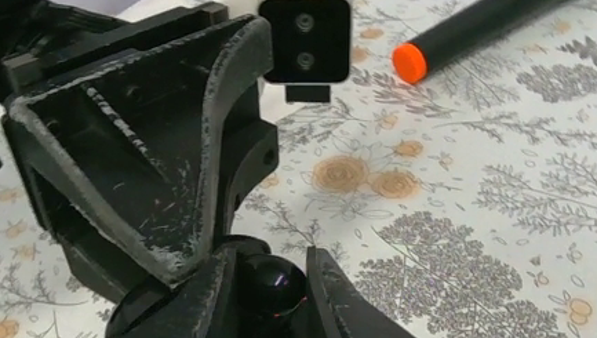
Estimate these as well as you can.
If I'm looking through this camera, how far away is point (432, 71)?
Roughly 49.7 centimeters
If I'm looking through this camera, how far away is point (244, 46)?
Roughly 21.7 centimeters
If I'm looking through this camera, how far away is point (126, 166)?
Roughly 17.7 centimeters
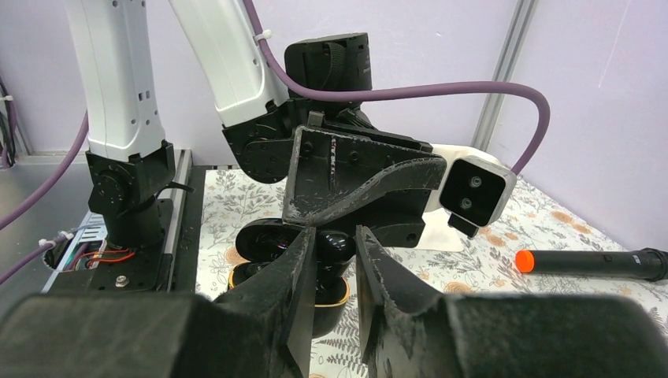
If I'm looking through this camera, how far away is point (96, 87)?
Roughly 33.0 centimeters
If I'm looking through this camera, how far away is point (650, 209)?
Roughly 55.6 centimeters
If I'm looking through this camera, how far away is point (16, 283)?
Roughly 38.8 centimeters
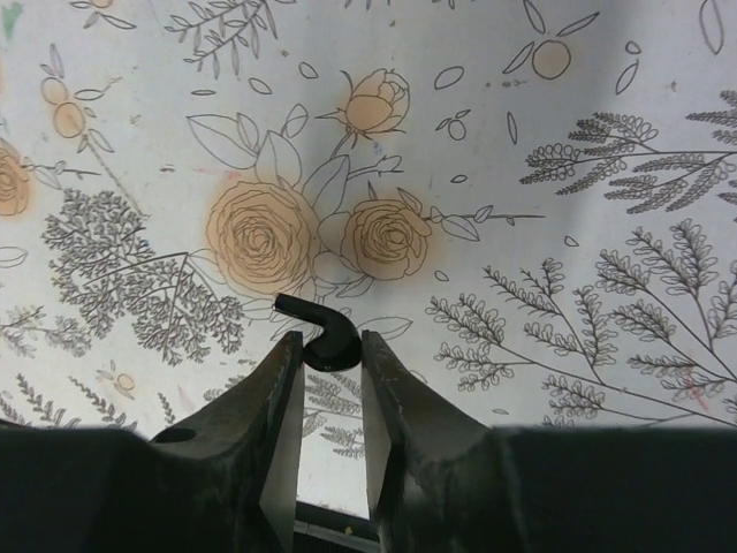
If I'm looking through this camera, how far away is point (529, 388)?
Roughly 16.2 centimeters
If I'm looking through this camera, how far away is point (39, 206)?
Roughly 17.6 centimeters
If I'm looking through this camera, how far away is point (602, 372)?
Roughly 15.6 centimeters
